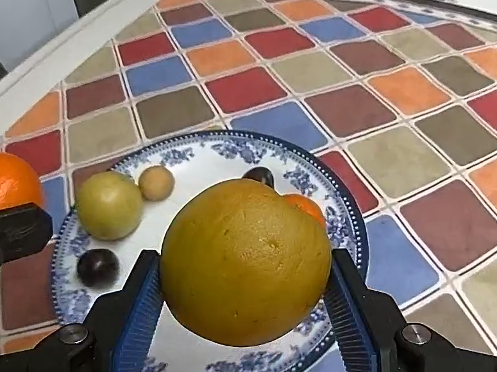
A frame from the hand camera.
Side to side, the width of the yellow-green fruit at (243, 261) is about 46 mm.
